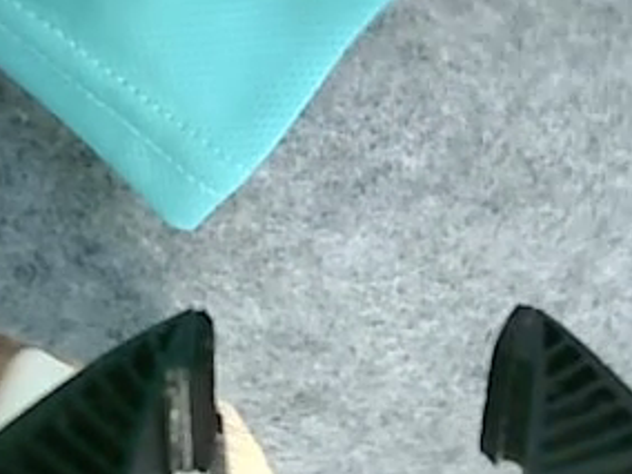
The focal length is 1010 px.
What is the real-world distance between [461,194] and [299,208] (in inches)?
1.27

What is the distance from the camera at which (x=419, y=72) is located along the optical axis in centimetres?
18.9

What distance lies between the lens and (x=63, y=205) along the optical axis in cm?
19.3

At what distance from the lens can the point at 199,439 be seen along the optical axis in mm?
121

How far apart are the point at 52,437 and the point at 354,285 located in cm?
10.8

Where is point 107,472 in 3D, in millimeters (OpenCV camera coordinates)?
(-20, 23, 101)

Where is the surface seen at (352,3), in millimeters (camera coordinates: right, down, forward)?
(6, -41, 174)

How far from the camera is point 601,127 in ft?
0.645

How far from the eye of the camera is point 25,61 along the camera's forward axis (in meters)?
0.169

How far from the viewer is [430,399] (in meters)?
0.218

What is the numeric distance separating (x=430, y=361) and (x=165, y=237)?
0.062 m

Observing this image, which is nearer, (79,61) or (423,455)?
(79,61)

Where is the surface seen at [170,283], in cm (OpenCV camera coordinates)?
(-2.9, 0.9, 20.0)

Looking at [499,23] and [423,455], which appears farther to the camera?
[423,455]

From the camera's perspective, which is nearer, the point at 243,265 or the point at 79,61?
the point at 79,61

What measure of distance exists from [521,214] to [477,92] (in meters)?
0.028

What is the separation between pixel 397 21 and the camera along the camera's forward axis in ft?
0.606

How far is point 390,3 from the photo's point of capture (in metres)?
0.183

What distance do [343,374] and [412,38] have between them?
2.82 inches

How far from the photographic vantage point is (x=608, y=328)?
0.703 feet

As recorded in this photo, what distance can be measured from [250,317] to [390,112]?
50 mm
